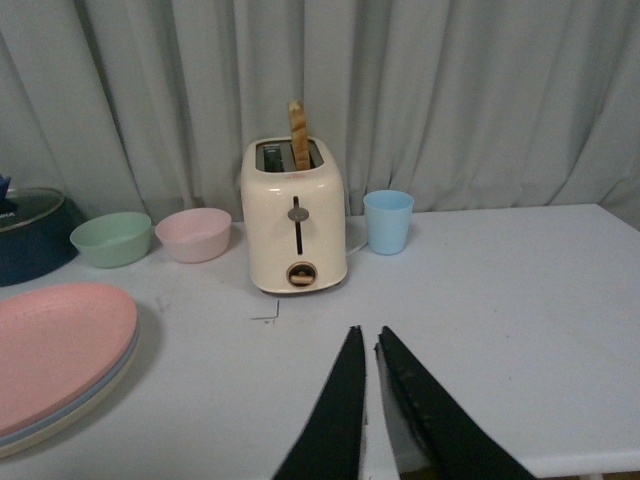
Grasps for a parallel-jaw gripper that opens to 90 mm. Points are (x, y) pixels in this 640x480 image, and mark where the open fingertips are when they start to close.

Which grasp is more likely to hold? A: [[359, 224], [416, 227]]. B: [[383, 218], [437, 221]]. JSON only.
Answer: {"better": "A", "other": "slips"}

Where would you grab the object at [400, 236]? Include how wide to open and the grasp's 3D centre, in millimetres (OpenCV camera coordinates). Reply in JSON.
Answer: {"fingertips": [[360, 223], [414, 227]], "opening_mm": 83, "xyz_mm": [102, -30, 611]}

